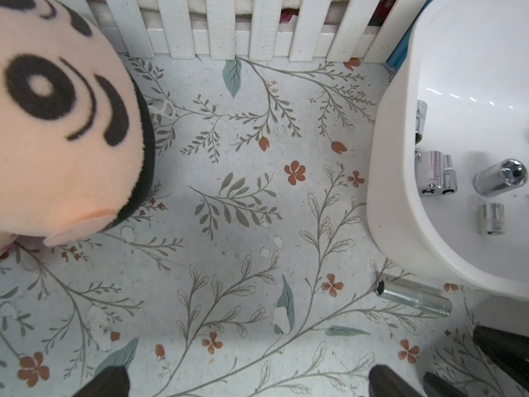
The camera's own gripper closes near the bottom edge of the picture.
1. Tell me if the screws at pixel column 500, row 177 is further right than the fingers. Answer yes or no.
yes
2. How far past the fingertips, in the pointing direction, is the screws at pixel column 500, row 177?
roughly 4.4 in
